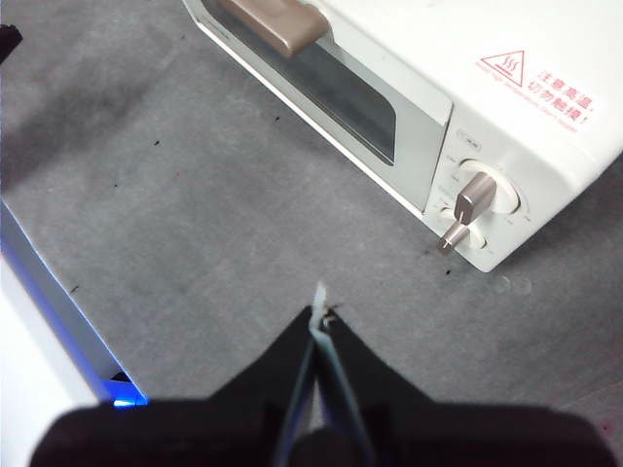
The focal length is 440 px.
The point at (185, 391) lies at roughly 36.8 centimetres from the camera.
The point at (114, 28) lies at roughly 49.0 centimetres from the camera.
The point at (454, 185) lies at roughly 25.6 centimetres from the camera.
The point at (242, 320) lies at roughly 37.9 centimetres from the camera.
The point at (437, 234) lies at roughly 34.8 centimetres from the camera.
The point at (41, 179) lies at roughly 44.6 centimetres from the camera.
